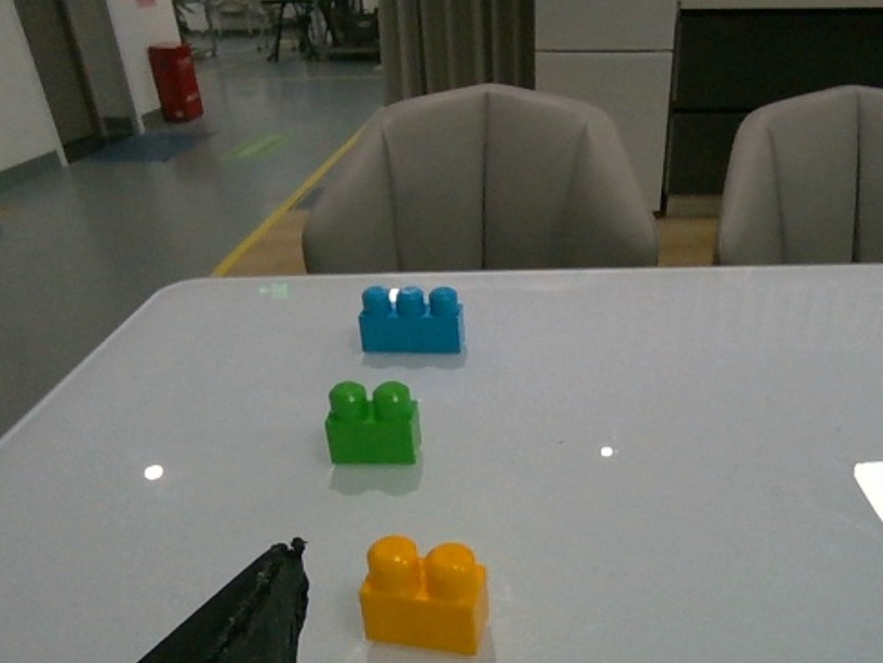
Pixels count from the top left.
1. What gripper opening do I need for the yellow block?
It measures about 6.7 cm.
